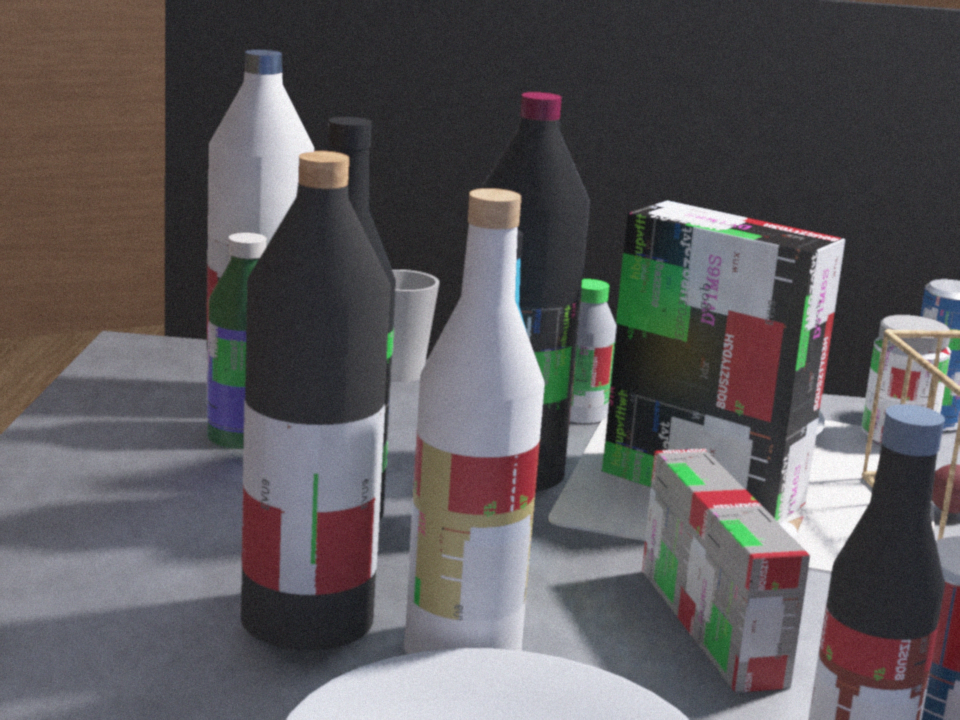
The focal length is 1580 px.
I'm wondering how far the box at (721, 348) is from the bottle at (314, 420).
=> 0.39 m.
What is the depth value of the box at (721, 348)?
=> 1.22 m.
Do you think the bottle at (314, 420) or the spot at (598, 413) is closer to the camera?
=> The bottle at (314, 420).
distance from camera to the spot at (5, 437)?
=> 1.30 m.
Which is at a greater distance from the camera, the spot at (753, 568) or the spot at (234, 471)?
=> The spot at (234, 471).
Work out how much farther the spot at (590, 333) lies from the camera than the spot at (929, 657) does.
=> 0.54 m.
Please report the distance between the lens and the spot at (942, 317).
=> 1.43 m.
